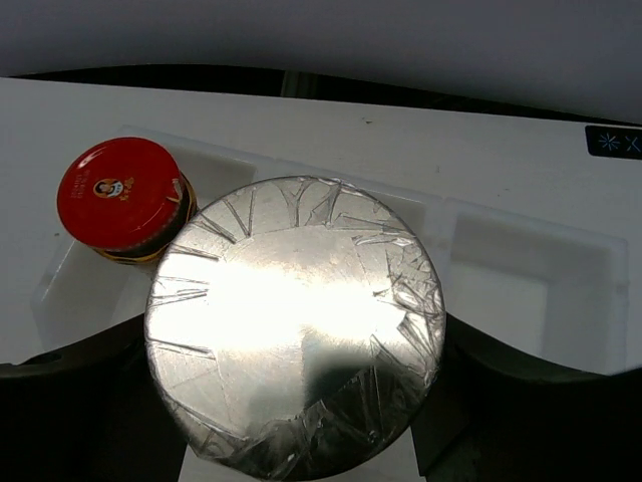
(1) How far away does the silver-capped bottle at (296, 325) sit from the point where this was shot? A rough figure will do.
Solution: 95 mm
(2) How far away does the point at (154, 53) sit from the point where this was shot? A rough figure will do.
Solution: 416 mm
(3) How far away does the point at (301, 313) sit from the point where this was shot? A rough figure will do.
Solution: 96 mm
(4) How far away does the point at (67, 319) sit from the point where this was shot? A rough figure will do.
Solution: 269 mm
(5) How far away does the point at (274, 286) sit from the point where this was shot? A rough figure will do.
Solution: 97 mm
(6) How far away does the point at (187, 407) sit from the point where this was shot? A rough figure will do.
Solution: 86 mm
(7) Which of the two, the point at (300, 141) or the point at (375, 237), is further from the camera?
Solution: the point at (300, 141)
(8) Let me check the distance from the point at (274, 286) to the silver-capped bottle at (296, 325). A rough figure will do.
Solution: 11 mm
